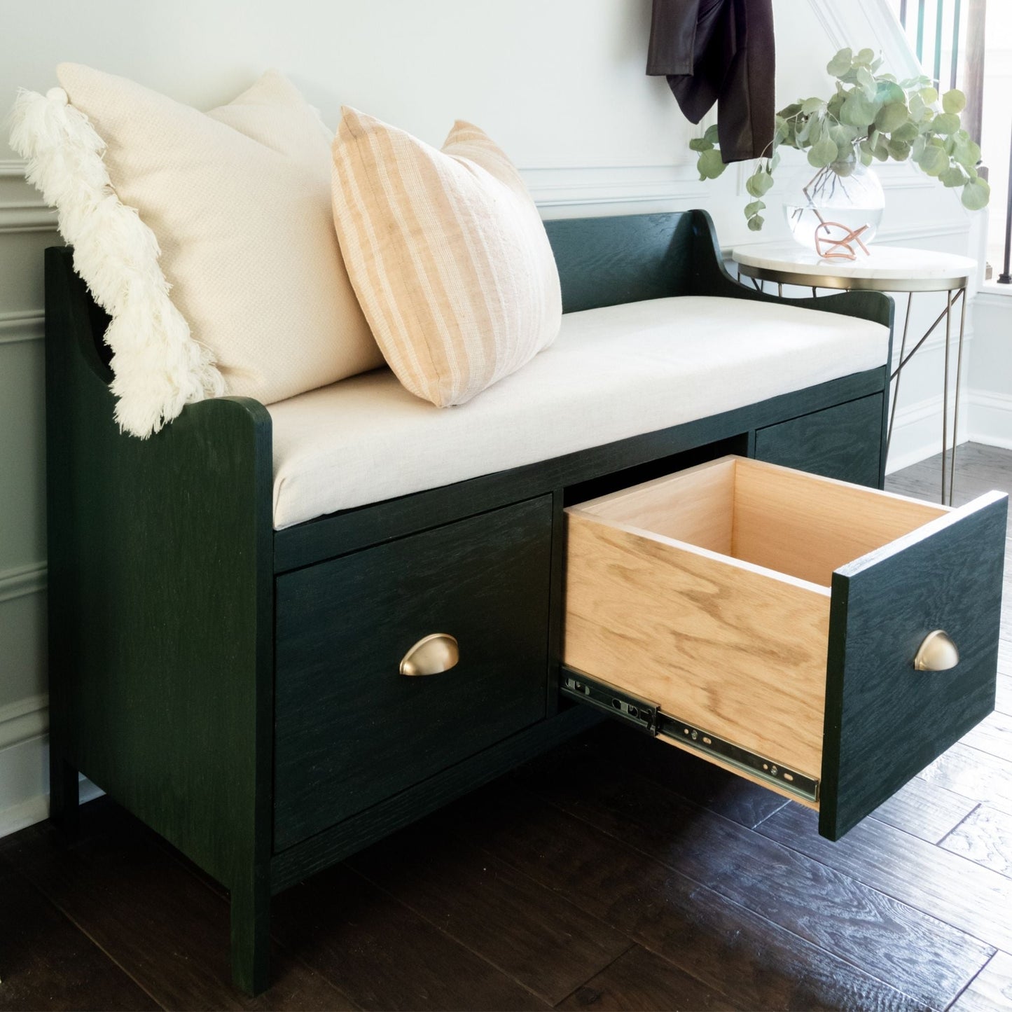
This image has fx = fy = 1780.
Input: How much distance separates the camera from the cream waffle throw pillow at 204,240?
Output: 2.05 m
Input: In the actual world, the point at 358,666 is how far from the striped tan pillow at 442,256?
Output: 0.50 m
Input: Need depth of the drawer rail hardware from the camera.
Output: 2.13 m
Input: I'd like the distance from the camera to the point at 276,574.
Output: 1.92 m
